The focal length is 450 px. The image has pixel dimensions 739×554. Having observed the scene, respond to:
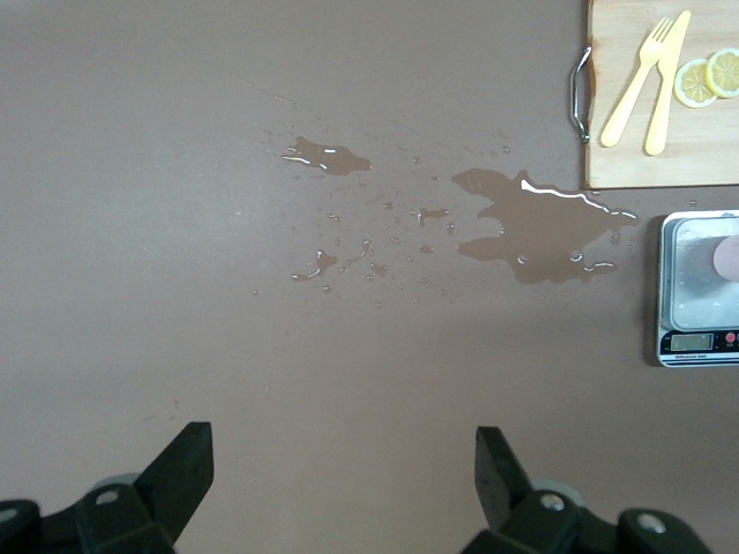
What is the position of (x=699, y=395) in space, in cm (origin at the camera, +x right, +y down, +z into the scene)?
(45.1, 15.7, 61.4)

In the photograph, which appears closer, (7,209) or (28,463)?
(7,209)

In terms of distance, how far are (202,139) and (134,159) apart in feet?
0.31

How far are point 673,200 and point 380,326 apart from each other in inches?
16.53

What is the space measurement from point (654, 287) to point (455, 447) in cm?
34.5

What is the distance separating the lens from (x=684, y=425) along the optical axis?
0.62 m

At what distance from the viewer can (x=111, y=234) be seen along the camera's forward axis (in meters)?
0.59

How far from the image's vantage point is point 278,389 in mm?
613

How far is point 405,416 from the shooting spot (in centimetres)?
61.7

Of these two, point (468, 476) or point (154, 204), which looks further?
point (468, 476)

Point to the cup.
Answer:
(729, 255)

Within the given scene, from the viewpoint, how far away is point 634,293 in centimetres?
59.7

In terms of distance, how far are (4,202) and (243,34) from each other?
0.38 metres

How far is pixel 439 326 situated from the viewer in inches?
23.73

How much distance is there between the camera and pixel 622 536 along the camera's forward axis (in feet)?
0.31

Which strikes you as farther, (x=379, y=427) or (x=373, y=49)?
(x=379, y=427)

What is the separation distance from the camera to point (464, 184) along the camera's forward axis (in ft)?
1.90

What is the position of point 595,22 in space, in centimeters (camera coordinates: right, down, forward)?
(27.4, -32.0, 54.6)
